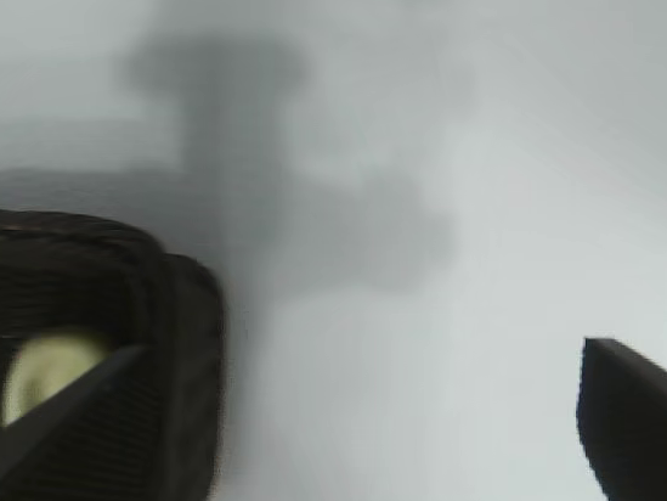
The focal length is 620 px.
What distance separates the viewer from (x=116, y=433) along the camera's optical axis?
0.11 m

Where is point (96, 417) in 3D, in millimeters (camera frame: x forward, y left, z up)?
(99, 36, -26)

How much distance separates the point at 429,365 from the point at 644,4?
19.3cm

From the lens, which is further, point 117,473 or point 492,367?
point 492,367

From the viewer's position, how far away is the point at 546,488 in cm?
27.7

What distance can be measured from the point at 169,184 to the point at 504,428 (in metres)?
0.21

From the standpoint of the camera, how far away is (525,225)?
277 mm

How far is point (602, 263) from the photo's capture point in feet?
0.86

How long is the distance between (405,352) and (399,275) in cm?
3.7

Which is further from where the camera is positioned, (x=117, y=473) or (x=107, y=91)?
(x=107, y=91)

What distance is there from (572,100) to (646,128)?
3.4cm

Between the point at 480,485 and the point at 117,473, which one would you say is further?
the point at 480,485

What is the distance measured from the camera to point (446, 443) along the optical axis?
29.6 centimetres

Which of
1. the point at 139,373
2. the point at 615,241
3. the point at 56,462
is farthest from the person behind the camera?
the point at 615,241

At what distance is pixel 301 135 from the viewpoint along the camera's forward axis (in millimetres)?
324

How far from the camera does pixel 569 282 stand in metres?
0.27

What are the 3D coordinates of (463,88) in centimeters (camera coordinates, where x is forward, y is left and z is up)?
(29.7, -6.3, 7.8)

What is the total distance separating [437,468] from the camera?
0.30m

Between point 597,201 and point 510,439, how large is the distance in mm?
113

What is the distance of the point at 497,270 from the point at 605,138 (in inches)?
2.95

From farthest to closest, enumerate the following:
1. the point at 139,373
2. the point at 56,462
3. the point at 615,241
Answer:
the point at 615,241
the point at 139,373
the point at 56,462

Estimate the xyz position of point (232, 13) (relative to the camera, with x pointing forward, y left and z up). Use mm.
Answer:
(329, 53, 125)

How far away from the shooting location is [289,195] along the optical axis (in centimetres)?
32.5
